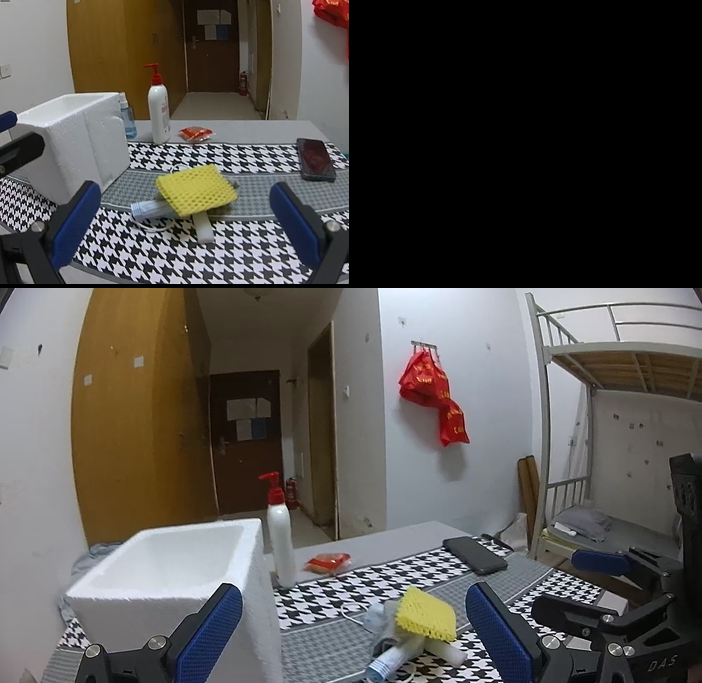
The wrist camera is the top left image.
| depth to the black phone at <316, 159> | 14.2 inches |
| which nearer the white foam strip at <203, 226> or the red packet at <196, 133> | the white foam strip |
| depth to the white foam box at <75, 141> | 11.1 inches |
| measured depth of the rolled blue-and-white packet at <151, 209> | 10.7 inches |
